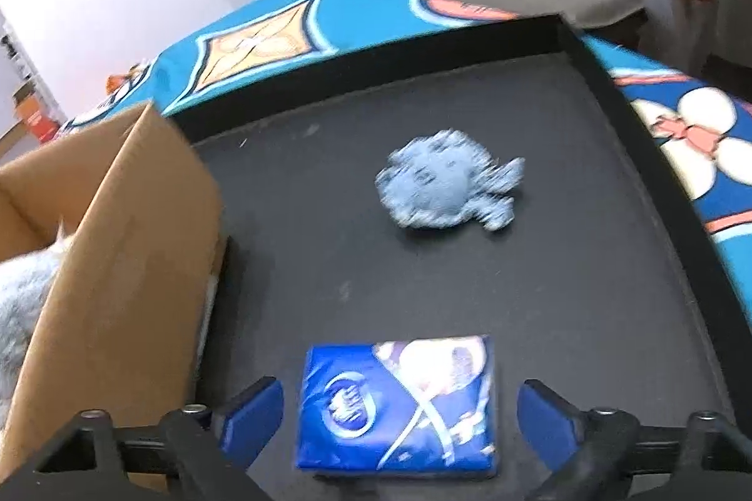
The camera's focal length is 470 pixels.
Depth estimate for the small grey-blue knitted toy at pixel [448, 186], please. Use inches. 8.9 in
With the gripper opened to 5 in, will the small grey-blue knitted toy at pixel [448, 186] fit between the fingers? Yes
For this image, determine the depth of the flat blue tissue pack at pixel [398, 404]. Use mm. 158 mm
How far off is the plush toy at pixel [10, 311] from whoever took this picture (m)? 0.156 m
